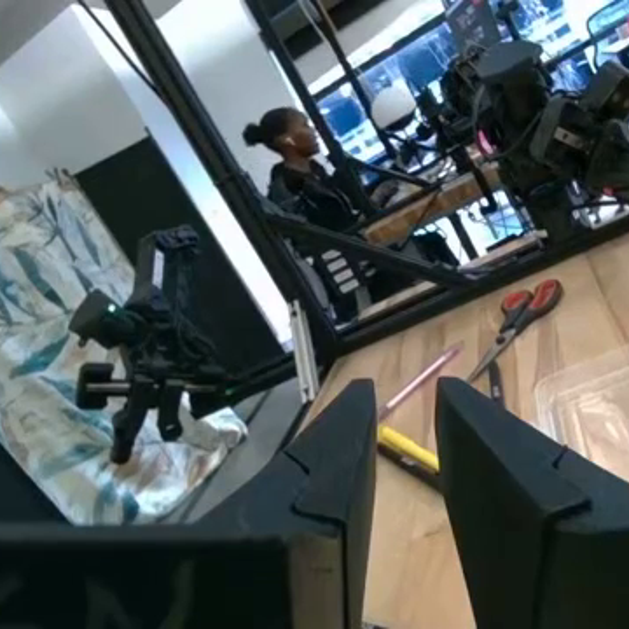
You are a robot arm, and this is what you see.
does the yellow marker at (390, 437) fall within 60 cm of gripper tips
Yep.
